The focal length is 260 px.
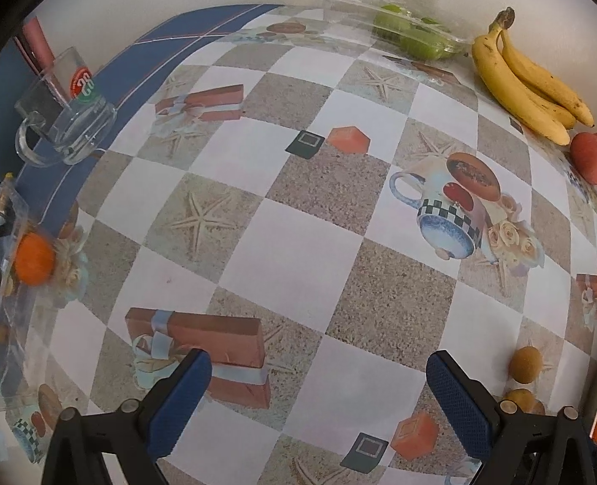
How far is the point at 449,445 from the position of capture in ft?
0.331

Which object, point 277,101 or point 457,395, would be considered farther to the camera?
point 277,101

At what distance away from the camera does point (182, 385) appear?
0.250 ft

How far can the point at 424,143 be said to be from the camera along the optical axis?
17.6 centimetres

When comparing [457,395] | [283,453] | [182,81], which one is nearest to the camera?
[457,395]

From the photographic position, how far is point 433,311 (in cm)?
13.3

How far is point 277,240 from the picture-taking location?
15.1cm

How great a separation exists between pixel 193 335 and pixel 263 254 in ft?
0.203

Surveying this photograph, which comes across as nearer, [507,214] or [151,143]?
[507,214]

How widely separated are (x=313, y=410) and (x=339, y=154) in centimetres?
16.1

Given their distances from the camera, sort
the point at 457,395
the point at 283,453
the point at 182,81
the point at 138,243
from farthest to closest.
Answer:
1. the point at 182,81
2. the point at 138,243
3. the point at 283,453
4. the point at 457,395

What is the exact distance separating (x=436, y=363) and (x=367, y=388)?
0.046 m

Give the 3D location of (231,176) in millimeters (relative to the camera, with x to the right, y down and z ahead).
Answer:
(-45, -46, 169)

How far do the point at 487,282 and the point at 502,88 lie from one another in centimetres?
23.4

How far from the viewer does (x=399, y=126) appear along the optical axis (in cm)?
18.1

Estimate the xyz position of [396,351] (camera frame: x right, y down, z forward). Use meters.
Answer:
(0.054, 0.059, 0.126)

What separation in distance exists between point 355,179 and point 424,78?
0.542 feet

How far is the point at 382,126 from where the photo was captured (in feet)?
0.594

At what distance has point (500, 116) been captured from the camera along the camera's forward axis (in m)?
0.194

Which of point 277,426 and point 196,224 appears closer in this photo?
point 277,426

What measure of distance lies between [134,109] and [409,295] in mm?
309

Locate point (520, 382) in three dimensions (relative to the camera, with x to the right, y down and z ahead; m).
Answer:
(0.142, 0.085, 0.101)

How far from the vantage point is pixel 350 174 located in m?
0.166
